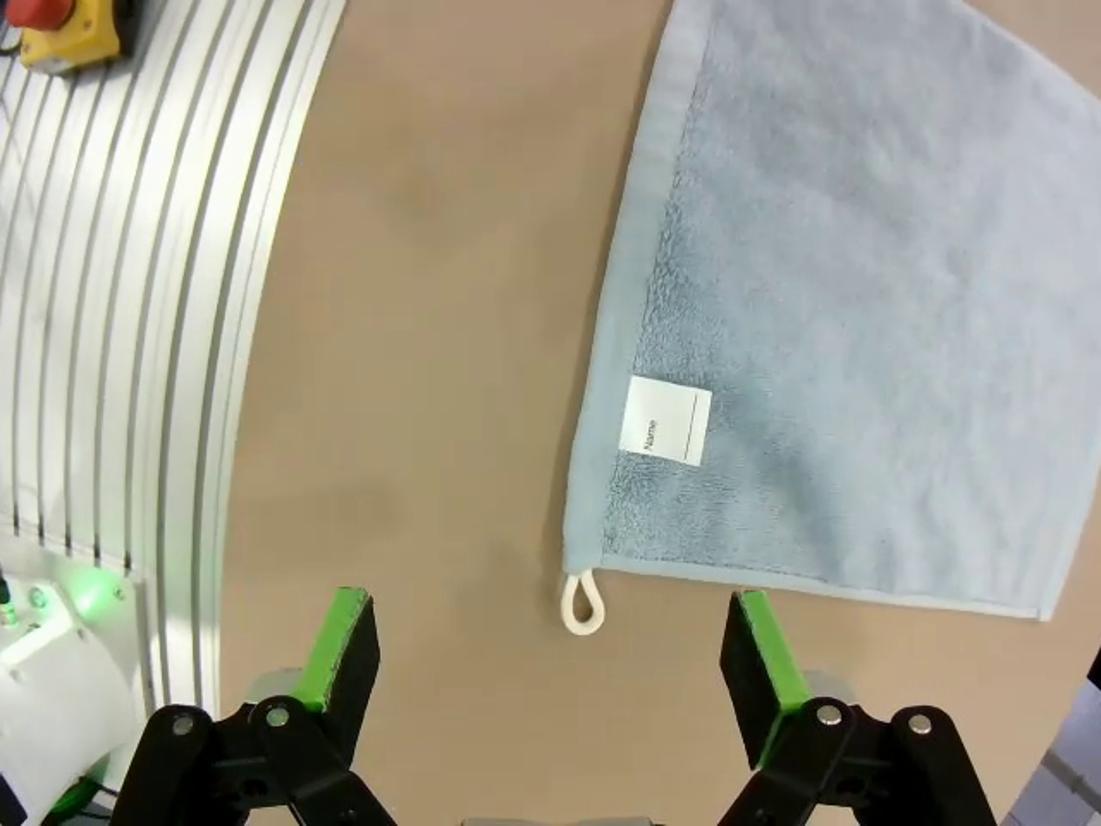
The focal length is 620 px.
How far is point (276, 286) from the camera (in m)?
0.23
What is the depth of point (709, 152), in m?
0.23
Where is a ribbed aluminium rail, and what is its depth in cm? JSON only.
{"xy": [140, 258], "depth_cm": 33.9}
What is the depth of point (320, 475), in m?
0.24
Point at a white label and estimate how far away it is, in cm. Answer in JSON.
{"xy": [666, 422], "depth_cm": 25.1}
